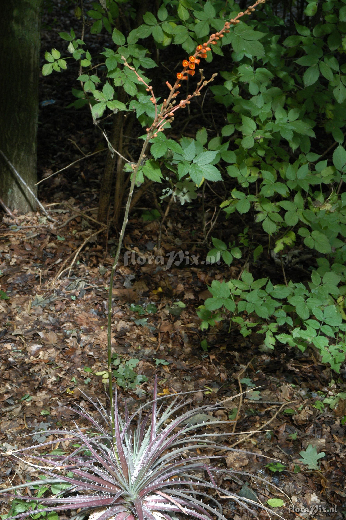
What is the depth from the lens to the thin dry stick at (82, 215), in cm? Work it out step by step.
Opposite edges: (63, 202), (105, 226)
Real size across the line of sight ≈ 42.8 cm
Size in the image = √((105 - 63)² + (226 - 202)²) = 48 px
Focal length ≈ 410 px
Depth = focal length × real size / size in the image = 410 × 42.8 / 48 = 365.6 cm
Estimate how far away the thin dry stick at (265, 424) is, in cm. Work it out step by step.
Opposite edges: (232, 447), (291, 400)
Real size across the line of sight ≈ 41.4 cm
Size in the image = √((291 - 232)² + (447 - 400)²) = 75 px
Depth = focal length × real size / size in the image = 410 × 41.4 / 75 = 226.3 cm
